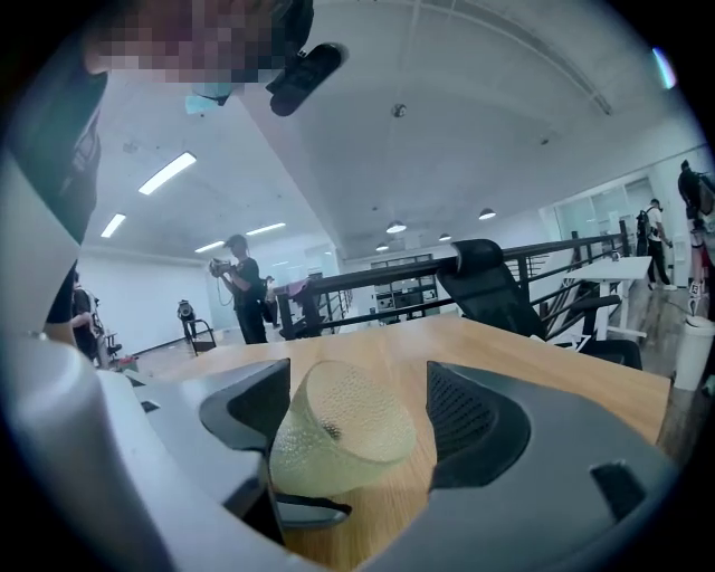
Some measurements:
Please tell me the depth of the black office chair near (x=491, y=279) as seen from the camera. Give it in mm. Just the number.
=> 720
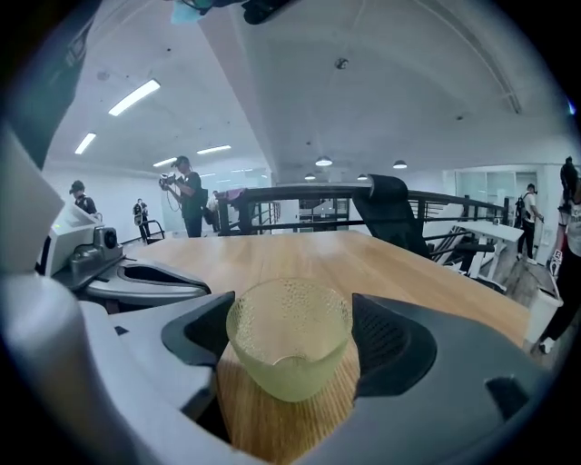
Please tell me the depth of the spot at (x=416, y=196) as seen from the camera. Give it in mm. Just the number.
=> 847
